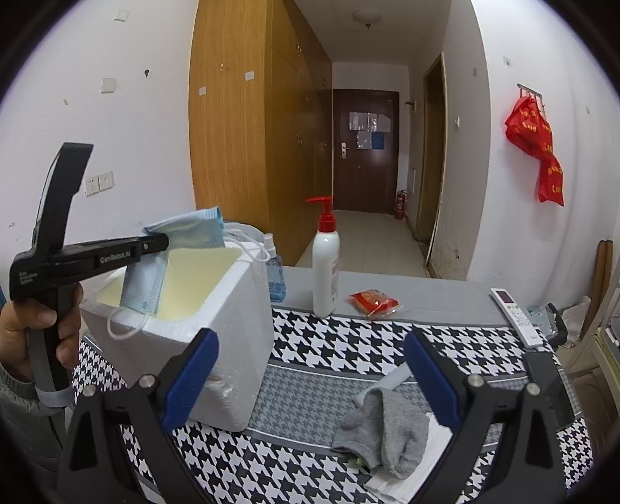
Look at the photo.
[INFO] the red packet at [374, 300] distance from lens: 41 centimetres
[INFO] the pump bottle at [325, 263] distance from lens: 36 centimetres
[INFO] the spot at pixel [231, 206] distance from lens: 151 centimetres
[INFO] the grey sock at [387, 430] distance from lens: 17 centimetres
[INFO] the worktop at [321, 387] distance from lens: 28 centimetres
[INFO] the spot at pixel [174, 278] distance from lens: 31 centimetres
